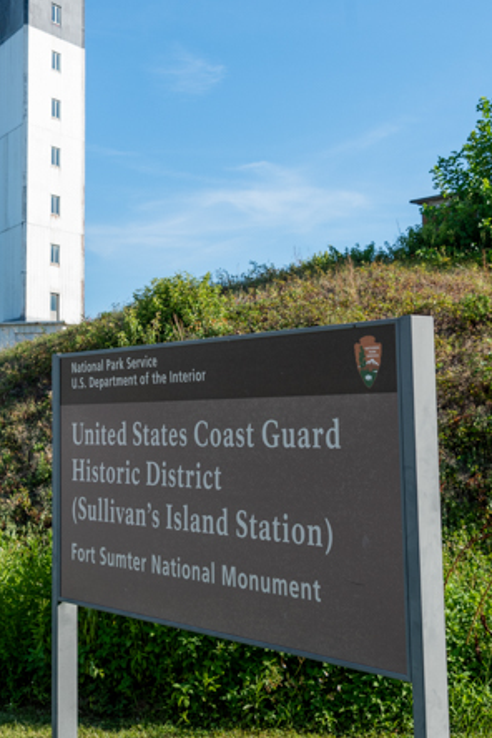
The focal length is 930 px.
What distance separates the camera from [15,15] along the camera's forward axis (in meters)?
31.2

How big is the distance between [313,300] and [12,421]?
13.5 feet

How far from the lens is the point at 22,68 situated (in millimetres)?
30752

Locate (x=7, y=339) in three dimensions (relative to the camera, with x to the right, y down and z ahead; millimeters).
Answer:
(-7946, -993, 30919)

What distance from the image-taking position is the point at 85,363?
4.31 metres

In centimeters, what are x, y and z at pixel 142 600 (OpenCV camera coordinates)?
(-43, 93, 394)

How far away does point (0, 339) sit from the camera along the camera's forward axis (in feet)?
102

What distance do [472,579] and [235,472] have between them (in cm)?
331

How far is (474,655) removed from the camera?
537cm

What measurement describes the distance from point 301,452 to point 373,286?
9.34 meters

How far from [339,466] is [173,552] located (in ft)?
3.28

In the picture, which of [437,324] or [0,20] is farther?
[0,20]

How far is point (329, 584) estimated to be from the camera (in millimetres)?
3113

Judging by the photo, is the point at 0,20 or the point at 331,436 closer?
the point at 331,436

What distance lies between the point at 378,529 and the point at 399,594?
195 millimetres

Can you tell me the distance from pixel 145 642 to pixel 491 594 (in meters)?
2.11

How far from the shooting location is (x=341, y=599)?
10.1ft

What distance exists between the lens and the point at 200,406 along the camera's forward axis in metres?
3.66

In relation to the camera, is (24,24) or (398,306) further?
(24,24)

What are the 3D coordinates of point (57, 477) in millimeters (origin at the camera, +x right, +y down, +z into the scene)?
(-885, 501, 4435)

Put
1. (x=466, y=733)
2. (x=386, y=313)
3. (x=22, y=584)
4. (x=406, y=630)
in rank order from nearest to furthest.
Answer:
1. (x=406, y=630)
2. (x=466, y=733)
3. (x=22, y=584)
4. (x=386, y=313)

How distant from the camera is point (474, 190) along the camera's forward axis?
55.2 ft

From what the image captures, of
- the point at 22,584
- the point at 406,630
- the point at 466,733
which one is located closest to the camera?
the point at 406,630
